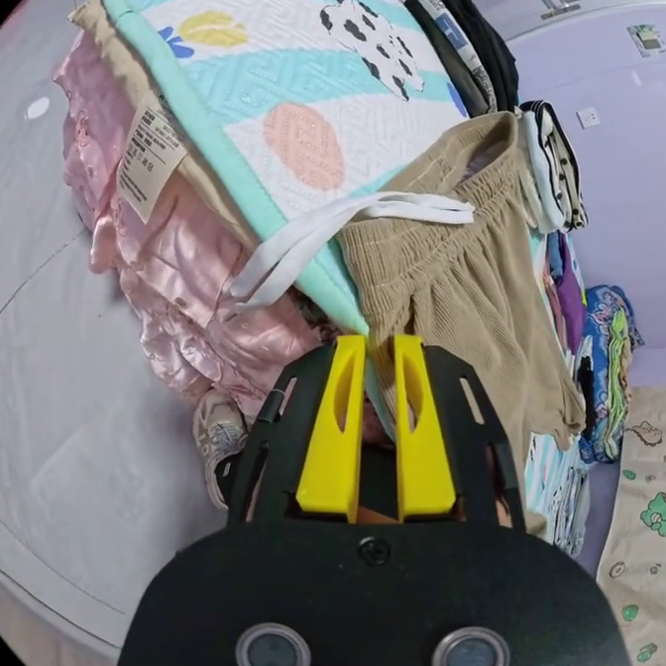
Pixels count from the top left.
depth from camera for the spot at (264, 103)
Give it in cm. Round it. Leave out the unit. 17
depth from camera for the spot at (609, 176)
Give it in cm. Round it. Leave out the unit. 93
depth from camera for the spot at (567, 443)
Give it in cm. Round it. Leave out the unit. 76
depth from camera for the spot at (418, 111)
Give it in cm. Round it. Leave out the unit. 29
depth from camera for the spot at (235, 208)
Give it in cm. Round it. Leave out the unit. 17
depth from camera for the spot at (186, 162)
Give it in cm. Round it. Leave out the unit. 16
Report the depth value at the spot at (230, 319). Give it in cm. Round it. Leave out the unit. 27
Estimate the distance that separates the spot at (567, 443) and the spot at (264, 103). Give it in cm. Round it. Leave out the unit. 126
